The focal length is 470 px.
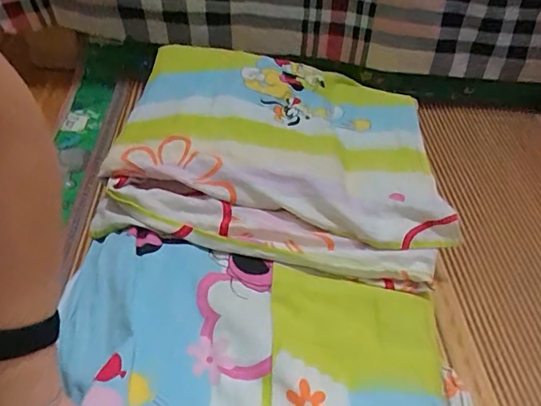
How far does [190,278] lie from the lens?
1.742 ft

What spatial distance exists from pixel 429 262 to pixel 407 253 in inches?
1.29

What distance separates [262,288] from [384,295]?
14.5 cm

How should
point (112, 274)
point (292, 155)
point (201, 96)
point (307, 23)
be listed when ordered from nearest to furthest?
point (112, 274)
point (292, 155)
point (201, 96)
point (307, 23)

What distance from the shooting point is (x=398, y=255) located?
583mm

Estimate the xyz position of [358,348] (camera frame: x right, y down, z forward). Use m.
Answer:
(0.091, 0.149, 0.487)

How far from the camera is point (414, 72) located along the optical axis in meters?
1.031

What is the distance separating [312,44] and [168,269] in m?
0.691

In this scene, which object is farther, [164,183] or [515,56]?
[515,56]

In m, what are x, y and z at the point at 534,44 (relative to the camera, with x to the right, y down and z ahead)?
(0.545, -0.328, 0.982)

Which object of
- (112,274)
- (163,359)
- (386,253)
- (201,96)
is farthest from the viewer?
(201,96)

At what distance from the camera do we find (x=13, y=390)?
0.332m

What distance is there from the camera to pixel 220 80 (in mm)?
769

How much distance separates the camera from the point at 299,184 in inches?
24.23

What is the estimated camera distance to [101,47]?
95.2 centimetres

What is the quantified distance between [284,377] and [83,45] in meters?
0.800

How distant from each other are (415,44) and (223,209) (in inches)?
22.17

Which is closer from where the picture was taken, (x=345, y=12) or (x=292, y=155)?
(x=292, y=155)

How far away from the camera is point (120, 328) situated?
0.466 meters

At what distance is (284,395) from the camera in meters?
0.442

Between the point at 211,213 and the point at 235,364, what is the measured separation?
7.65 inches

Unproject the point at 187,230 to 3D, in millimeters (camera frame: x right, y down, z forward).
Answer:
(-101, 33, 577)

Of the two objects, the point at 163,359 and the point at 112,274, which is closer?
the point at 163,359
